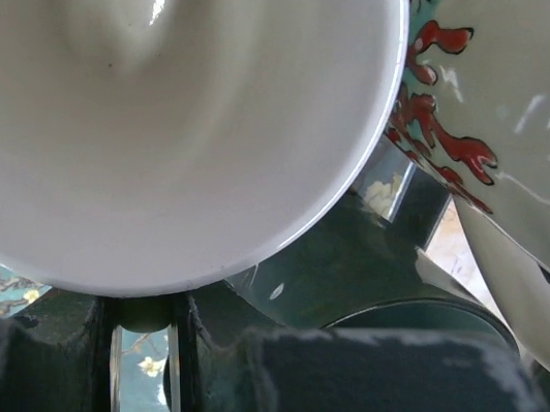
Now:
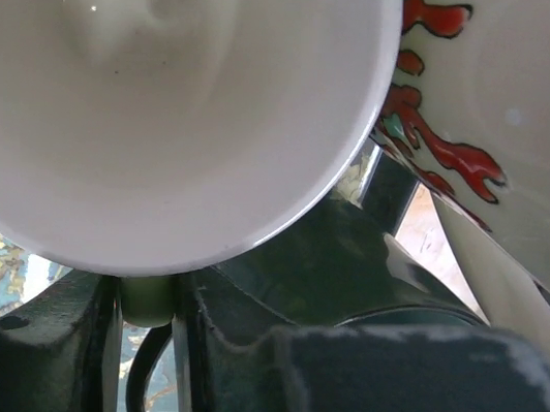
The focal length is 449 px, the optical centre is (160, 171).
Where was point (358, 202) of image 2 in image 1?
[390, 219]
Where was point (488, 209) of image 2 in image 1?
[486, 190]
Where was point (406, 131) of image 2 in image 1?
[425, 134]
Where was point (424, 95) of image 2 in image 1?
[437, 100]
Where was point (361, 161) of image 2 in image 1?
[392, 180]
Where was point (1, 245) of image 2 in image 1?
hidden
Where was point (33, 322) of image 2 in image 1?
on the gripper
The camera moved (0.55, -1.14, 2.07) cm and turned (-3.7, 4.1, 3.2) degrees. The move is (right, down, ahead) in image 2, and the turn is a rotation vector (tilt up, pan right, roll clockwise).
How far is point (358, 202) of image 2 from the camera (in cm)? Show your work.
Same point in image 1: (390, 219)
Lens distortion: small
Corrected for the turn = (390, 219) rotated by (3.7, -4.1, -3.2) degrees = (351, 177)
Disparity in y = 177 − 202 = -25 px
Pixels from centre = 177 − 171 = 6 px
Depth = (focal length × move down − pixels from centre × move ahead) / disparity = (449 × (-1.14) − 6 × 2.07) / (-25) = (-511.86 − 12.42) / (-25) = -524.28 / (-25) = 21.0 cm
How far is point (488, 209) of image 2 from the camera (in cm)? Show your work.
Same point in image 1: (486, 190)
Lens distortion: small
Corrected for the turn = (486, 190) rotated by (3.7, -4.1, -3.2) degrees = (439, 144)
Disparity in y = 144 − 209 = -65 px
Pixels from centre = 144 − 171 = -27 px
Depth = (focal length × move down − pixels from centre × move ahead) / disparity = (449 × (-1.14) − (-27) × 2.07) / (-65) = (-511.86 − (-55.89)) / (-65) = -455.97 / (-65) = 7.0 cm
